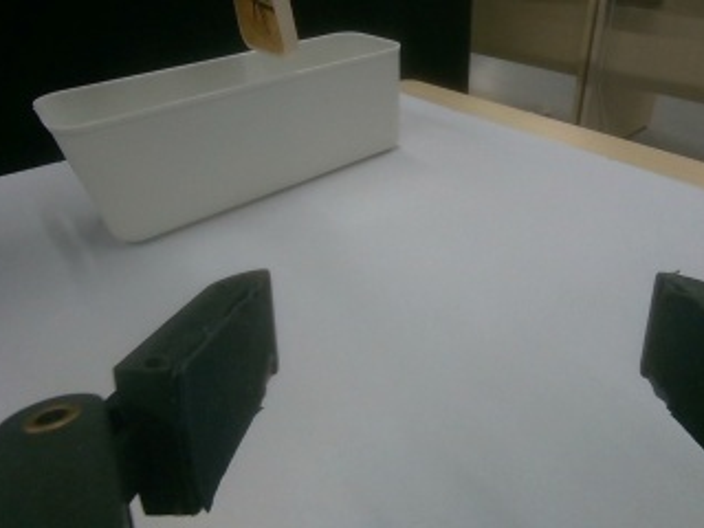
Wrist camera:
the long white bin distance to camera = 339 millimeters
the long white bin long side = 259 millimeters
